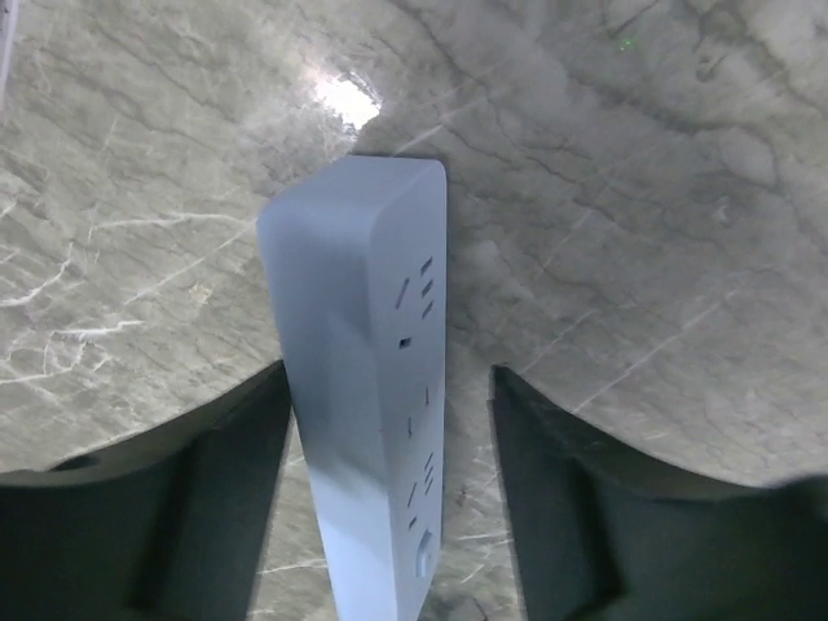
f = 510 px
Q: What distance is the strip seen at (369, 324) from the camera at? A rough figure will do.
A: About 103 millimeters.
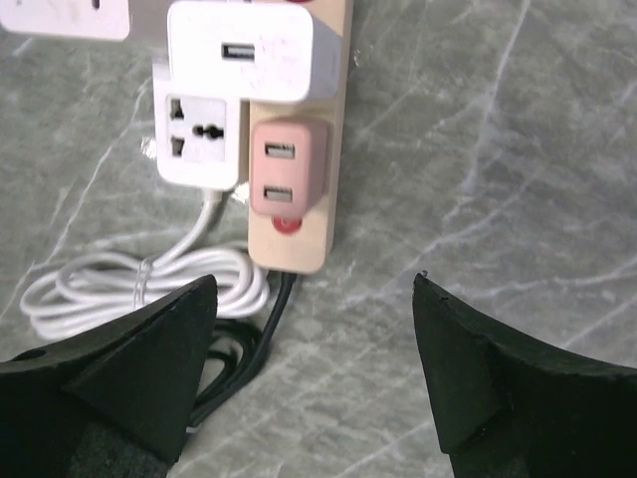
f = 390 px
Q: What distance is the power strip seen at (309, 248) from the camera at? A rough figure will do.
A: About 221 millimeters.
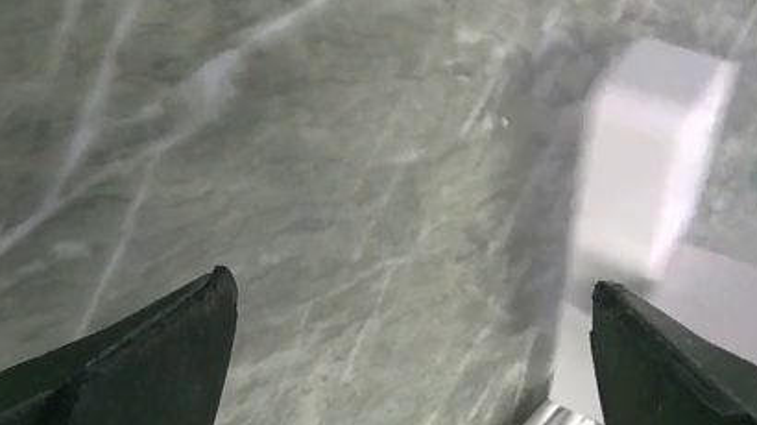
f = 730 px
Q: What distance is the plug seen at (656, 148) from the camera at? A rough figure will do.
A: About 214 millimeters.
